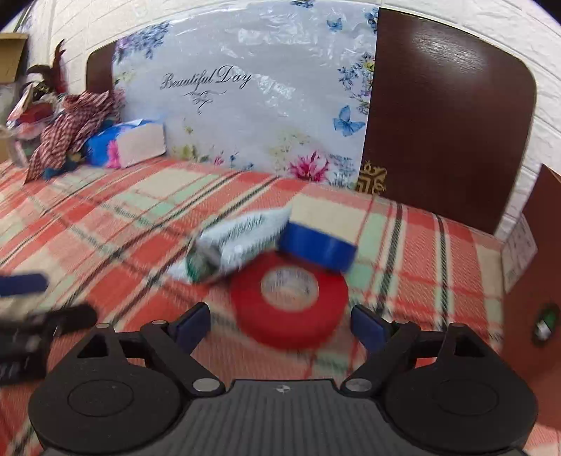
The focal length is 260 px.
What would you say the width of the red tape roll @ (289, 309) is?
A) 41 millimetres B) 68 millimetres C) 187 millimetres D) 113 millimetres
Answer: B
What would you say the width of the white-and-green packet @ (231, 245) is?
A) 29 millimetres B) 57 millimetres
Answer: A
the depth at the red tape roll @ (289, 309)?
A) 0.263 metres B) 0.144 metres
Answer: B
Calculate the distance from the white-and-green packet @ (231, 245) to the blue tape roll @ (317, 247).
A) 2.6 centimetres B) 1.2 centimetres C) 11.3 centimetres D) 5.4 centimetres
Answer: D
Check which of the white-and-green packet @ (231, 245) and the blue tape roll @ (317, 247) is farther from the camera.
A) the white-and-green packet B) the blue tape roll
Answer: B
